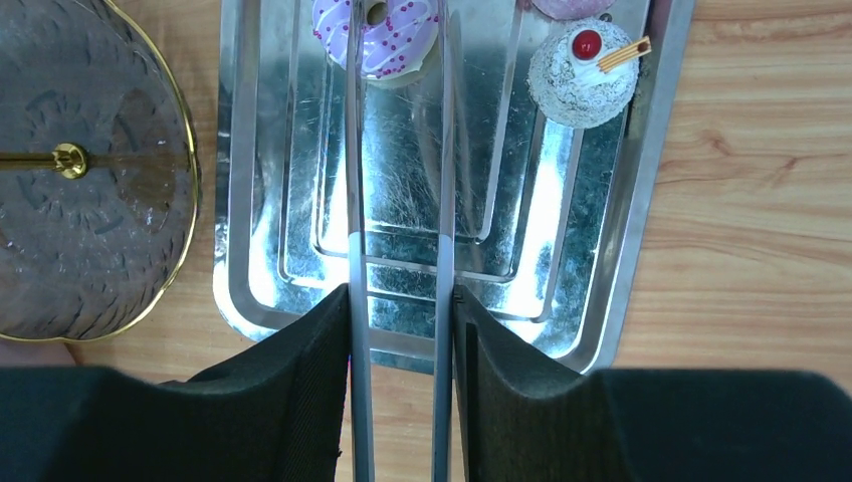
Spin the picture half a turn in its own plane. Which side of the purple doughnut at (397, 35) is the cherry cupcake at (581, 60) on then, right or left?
Left
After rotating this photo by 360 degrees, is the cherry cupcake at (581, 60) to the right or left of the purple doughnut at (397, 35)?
Right
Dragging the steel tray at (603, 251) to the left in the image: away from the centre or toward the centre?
Toward the centre
